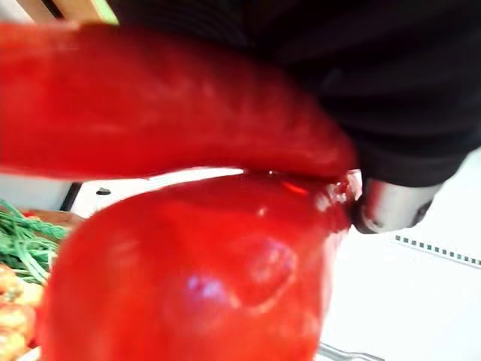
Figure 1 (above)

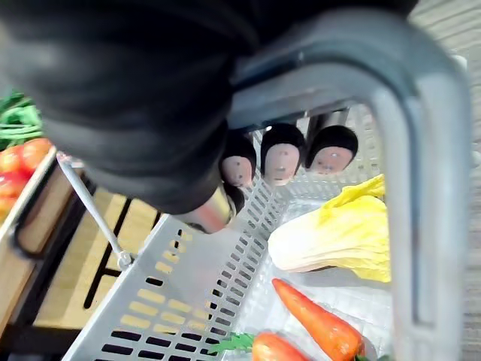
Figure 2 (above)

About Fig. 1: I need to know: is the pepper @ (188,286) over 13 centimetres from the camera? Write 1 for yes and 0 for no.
0

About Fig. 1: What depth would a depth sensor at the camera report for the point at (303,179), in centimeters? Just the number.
7.9

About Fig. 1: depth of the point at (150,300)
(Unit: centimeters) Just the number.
5.3

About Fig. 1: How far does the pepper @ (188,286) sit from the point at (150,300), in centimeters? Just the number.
0.9

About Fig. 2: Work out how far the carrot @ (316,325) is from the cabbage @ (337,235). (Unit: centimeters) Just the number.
9.8

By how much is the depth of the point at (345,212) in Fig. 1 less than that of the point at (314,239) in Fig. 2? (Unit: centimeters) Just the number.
17.1

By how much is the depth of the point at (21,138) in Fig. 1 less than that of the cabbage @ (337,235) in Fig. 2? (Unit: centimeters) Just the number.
19.9

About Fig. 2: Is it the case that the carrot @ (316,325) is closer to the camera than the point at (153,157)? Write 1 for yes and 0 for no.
0

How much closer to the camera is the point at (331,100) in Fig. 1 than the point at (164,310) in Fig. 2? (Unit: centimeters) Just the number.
17.5

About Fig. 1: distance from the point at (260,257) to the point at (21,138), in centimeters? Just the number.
5.8

